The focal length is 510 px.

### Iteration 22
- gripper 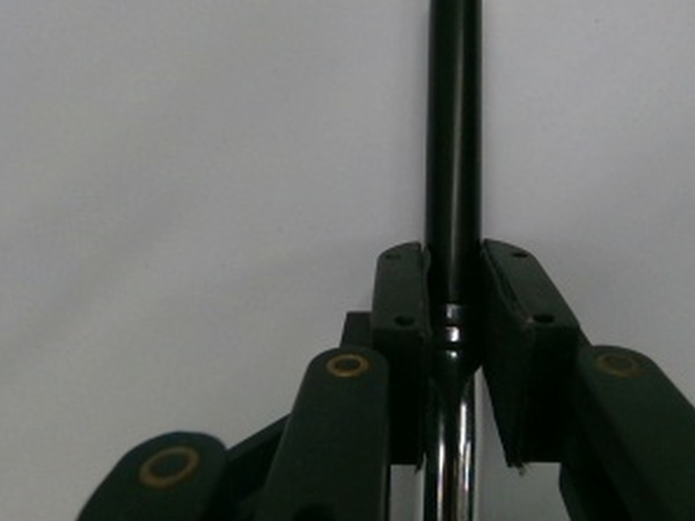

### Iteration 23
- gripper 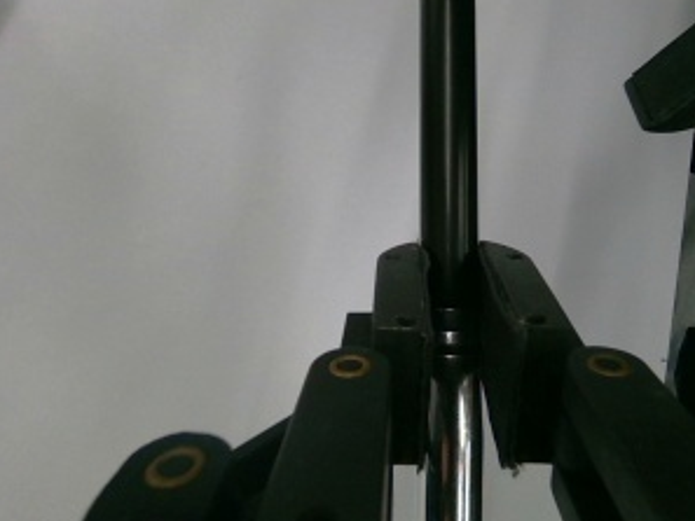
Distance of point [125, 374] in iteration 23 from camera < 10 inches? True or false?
true


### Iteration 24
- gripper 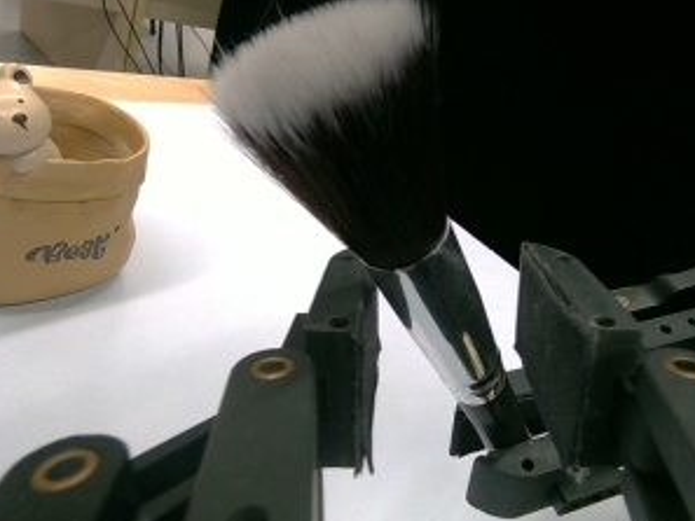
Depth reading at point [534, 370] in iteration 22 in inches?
Close to 2.7 inches.

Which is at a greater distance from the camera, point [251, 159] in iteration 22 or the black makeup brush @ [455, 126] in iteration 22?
Point [251, 159] in iteration 22 is deeper.


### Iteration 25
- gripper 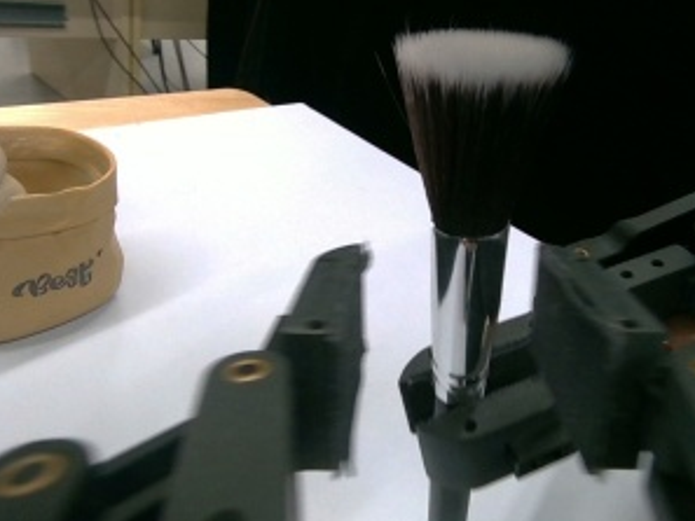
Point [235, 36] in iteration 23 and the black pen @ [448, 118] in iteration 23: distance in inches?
That's roughly 6.5 inches.

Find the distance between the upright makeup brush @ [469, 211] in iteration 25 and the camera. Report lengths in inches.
About 3.0 inches.

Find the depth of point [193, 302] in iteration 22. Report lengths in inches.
It's 4.6 inches away.

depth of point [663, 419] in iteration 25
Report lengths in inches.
Maybe 2.6 inches.

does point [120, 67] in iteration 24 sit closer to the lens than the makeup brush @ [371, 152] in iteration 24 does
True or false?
false

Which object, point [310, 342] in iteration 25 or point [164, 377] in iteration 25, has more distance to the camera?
My answer is point [164, 377] in iteration 25.

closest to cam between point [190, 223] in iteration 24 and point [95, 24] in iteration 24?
Point [190, 223] in iteration 24 is nearer the lens.

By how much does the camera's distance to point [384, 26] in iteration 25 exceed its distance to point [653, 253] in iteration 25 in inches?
That's about 38.1 inches.

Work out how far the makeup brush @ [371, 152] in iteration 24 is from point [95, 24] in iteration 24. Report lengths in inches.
~72.5 inches

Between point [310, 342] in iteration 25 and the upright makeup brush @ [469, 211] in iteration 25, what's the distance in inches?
Best guess: 1.2 inches.

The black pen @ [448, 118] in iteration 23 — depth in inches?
About 3.4 inches from the camera.

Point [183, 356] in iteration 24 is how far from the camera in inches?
Approximately 10.2 inches.

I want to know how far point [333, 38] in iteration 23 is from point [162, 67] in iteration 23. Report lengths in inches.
I'd say 2.8 inches.

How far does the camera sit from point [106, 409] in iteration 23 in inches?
About 7.1 inches.

